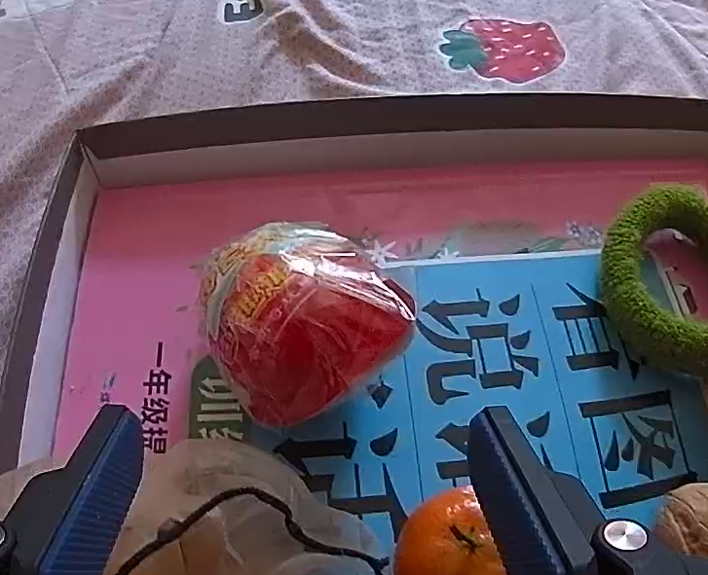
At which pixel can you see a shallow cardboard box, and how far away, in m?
[418,117], 0.236 m

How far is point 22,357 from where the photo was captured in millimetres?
170

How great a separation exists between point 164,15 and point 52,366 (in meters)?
0.217

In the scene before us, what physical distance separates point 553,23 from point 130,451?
320mm

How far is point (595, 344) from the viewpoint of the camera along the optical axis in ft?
0.661

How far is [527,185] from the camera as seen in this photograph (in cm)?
24.1

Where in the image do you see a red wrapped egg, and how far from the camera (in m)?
(310, 331), 0.148 m

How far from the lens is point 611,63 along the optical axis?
0.971ft

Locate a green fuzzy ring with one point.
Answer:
(682, 341)

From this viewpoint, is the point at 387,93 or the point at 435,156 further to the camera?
the point at 387,93

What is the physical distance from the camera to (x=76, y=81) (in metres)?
0.273

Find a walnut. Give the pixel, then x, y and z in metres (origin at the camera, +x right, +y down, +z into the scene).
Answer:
(705, 522), at (0.100, 0.067, 0.140)

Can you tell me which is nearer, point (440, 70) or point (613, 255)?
point (613, 255)

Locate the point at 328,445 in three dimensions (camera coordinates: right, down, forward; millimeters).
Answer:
(-7, 49, 182)

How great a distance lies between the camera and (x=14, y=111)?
261mm

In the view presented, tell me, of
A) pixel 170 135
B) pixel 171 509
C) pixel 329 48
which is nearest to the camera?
pixel 171 509

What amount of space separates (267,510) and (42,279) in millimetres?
114

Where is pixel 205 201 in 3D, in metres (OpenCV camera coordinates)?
(-0.059, -0.034, 0.234)

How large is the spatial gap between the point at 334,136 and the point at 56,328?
130mm

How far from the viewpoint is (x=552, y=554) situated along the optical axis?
2.99 inches

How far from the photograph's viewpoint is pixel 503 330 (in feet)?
0.670
